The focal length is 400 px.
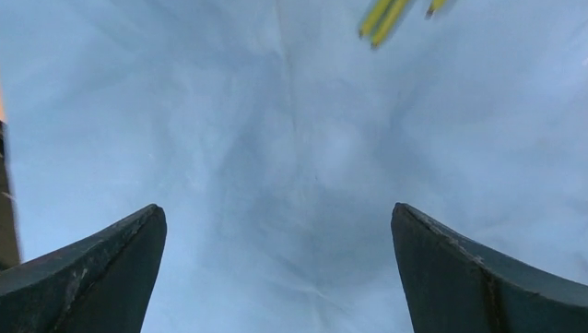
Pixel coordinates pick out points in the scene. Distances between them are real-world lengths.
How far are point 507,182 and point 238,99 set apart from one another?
5.12 inches

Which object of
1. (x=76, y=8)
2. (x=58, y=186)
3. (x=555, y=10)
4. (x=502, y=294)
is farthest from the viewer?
(x=58, y=186)

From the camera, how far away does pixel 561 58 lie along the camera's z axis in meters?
0.166

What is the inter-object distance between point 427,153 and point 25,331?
0.161m

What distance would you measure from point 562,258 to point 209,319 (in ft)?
0.579

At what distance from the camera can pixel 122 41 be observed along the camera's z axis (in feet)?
0.646

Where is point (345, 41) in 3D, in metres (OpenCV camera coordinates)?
(0.023, -0.056, 0.179)

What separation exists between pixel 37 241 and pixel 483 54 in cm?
25.4

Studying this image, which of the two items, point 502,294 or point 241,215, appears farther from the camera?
point 241,215

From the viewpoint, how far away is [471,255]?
0.310 feet

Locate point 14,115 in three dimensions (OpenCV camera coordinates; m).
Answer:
(-0.155, -0.028, 0.215)

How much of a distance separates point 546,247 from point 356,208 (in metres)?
0.087

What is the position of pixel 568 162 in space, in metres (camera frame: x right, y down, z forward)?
(0.120, -0.002, 0.174)

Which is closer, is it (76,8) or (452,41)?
(452,41)

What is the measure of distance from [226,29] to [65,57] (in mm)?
89

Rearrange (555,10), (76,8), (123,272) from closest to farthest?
(123,272), (555,10), (76,8)

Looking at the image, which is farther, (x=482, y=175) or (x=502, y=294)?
(x=482, y=175)

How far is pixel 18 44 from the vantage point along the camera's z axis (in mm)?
207

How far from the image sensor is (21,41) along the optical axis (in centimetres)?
20.6

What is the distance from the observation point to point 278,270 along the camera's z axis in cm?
20.7

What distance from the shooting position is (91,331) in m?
0.091

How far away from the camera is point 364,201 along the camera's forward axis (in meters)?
0.192

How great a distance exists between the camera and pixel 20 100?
0.213 metres
